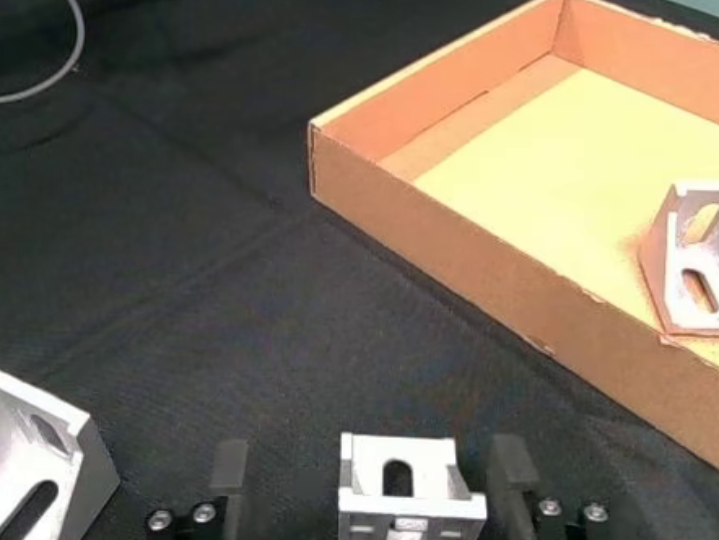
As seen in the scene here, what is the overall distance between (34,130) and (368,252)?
18.6 cm

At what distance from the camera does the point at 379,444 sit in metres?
0.202

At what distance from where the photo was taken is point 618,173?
314mm

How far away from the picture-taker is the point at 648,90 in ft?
1.185

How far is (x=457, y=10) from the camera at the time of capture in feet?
1.407

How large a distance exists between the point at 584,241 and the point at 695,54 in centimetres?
13.8

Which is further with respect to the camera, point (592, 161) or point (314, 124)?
point (592, 161)

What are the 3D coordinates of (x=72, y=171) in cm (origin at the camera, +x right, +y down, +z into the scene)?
(-13.6, -4.6, 29.3)

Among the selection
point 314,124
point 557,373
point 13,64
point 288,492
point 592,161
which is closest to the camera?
point 288,492

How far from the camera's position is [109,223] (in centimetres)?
27.1

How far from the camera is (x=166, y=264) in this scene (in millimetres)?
257

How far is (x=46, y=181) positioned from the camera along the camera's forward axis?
287 mm

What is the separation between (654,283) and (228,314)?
16.5cm

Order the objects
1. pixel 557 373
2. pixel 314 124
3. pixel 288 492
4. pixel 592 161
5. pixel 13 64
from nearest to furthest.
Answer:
pixel 288 492 → pixel 557 373 → pixel 314 124 → pixel 592 161 → pixel 13 64

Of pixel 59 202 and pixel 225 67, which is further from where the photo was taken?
pixel 225 67

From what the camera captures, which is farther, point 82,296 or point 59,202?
point 59,202

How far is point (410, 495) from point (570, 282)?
0.271 ft

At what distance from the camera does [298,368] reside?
0.743 ft

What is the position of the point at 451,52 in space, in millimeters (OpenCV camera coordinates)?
(44, -105, 308)

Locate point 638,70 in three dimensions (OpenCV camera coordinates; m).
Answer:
(0.155, -0.111, 0.359)

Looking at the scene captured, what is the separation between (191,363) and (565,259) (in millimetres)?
157

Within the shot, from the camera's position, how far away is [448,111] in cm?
33.3

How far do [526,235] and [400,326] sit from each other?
0.078 m
